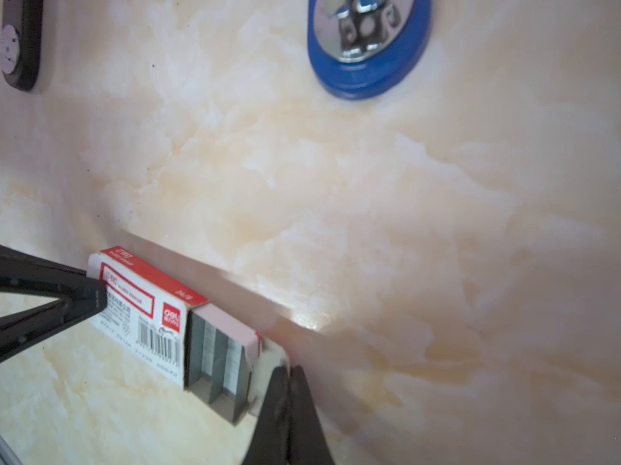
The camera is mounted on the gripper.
At what distance from the camera does point (421, 257) appear in inches?
3.3
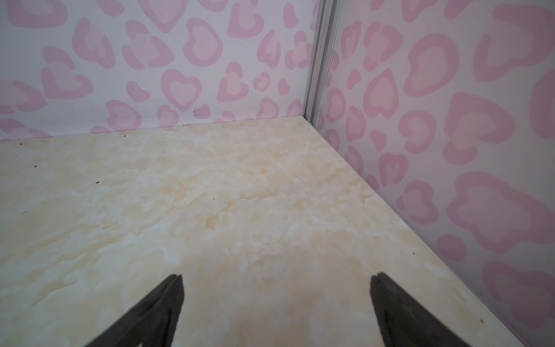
At what distance from the camera does point (101, 132) appear in inches?
15.1
